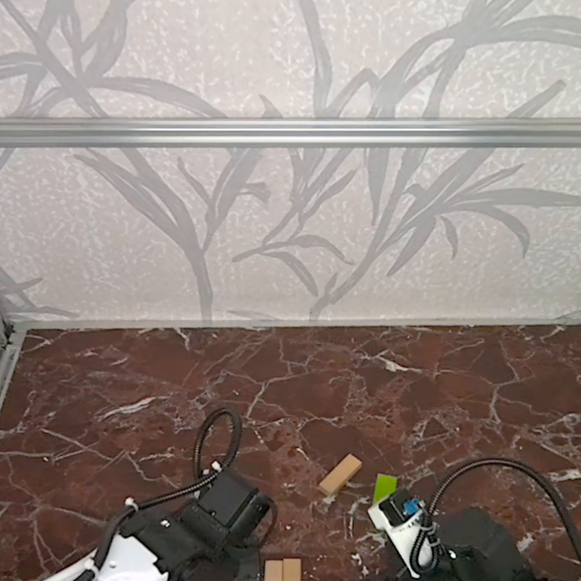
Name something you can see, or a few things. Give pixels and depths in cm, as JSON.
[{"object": "wood block", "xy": [291, 572], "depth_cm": 92.3}, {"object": "far wood block", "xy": [342, 469], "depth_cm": 103.3}, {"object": "plain wood block", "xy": [272, 574], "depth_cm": 91.7}]
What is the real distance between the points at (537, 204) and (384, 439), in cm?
46.4
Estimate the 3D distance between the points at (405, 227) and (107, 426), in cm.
60.5
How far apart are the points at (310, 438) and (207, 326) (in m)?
0.333
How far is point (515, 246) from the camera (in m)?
1.166
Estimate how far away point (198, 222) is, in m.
1.118
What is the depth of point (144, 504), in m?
0.643
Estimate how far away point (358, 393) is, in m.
1.141
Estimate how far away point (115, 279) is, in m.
1.205
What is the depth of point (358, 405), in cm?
112.9
